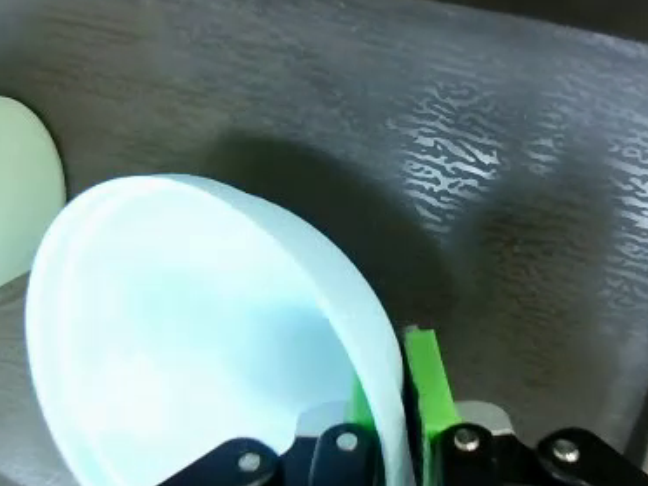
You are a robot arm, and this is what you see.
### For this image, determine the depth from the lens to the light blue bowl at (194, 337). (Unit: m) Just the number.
0.171

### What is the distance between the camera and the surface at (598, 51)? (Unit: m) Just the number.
0.150

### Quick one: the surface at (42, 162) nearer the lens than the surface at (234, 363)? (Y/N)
N

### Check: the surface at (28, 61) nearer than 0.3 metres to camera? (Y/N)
Y

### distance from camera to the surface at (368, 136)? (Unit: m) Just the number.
0.176

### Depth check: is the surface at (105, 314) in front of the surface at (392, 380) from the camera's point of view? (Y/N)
N

